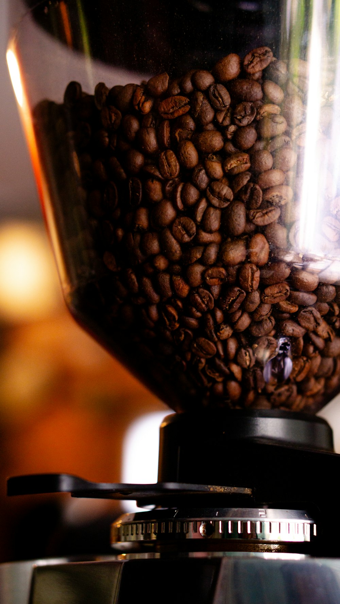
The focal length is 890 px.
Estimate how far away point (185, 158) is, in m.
0.291
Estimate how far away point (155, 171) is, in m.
0.297
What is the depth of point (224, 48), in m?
0.291
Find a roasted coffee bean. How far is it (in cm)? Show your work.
Position in the image: (245, 90)
Endpoints: (227, 86), (262, 94)
Span in the image = √((262 − 227)² + (94 − 86)²) = 36 px
Physical span ≈ 1.1 cm
Distance from the camera = focal length × physical span ÷ span in the image = 890 × 1.1 ÷ 36 = 27.2 cm
